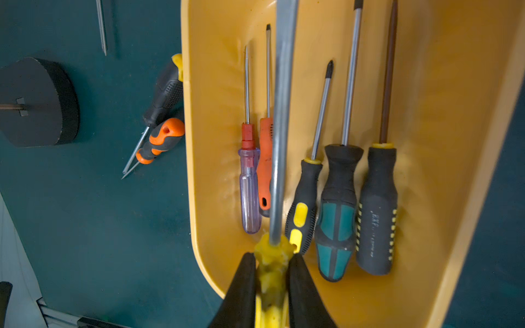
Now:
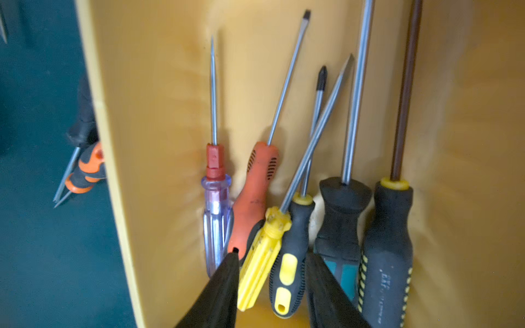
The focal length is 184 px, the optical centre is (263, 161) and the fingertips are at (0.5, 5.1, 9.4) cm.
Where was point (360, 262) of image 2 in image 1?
[357, 208]
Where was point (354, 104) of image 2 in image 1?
[352, 86]
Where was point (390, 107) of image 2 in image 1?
[379, 88]
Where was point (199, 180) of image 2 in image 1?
[237, 150]
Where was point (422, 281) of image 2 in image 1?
[408, 225]
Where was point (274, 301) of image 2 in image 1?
[289, 240]
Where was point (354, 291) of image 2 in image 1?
[352, 230]
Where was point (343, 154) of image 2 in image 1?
[342, 124]
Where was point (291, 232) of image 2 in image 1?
[303, 185]
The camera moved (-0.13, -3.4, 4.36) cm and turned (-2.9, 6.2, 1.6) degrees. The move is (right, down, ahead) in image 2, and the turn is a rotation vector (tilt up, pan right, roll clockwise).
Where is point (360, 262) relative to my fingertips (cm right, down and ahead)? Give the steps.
Match in image 1: (357, 208)
Lens distortion: small
Corrected for the turn = (357, 208) rotated by (2.9, -6.2, -1.6) degrees = (333, 194)
Shift in y = 194 - 262 = -68 px
Pixels from centre = 194 - 161 = 33 px
Depth = (focal length · move down - pixels from centre · move ahead) / shift = (184 · (-3.4) - 33 · 4.36) / (-68) = (-625.6 - 143.88) / (-68) = -769.48 / (-68) = 11.3 cm
Right of the camera ≈ 6.0 cm
Down from the camera ≈ 5.8 cm
From the fingertips = (right, down, depth) - fingertips = (6.0, 5.8, 11.3) - (0.5, 5.1, 9.4) = (5.5, 0.7, 1.9) cm
Would closing now pinch that exact spot? no
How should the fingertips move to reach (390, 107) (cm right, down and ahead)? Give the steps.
Match in image 1: (379, 88)
Lens distortion: small
Corrected for the turn = (379, 88) rotated by (2.9, -6.2, -1.6) degrees = (353, 79)
Shift in x = 353 - 390 = -37 px
Pixels from centre = 353 - 263 = 90 px
Depth = (focal length · move right - pixels from centre · move ahead) / shift = (184 · (-0.13) - 90 · 4.36) / (-37) = (-23.92 - 392.4) / (-37) = -416.32 / (-37) = 11.3 cm
Right of the camera ≈ 7.9 cm
Down from the camera ≈ -3.1 cm
From the fingertips = (right, down, depth) - fingertips = (7.9, -3.1, 11.3) - (0.5, 5.1, 9.4) = (7.4, -8.2, 1.9) cm
Would closing now pinch that exact spot? no
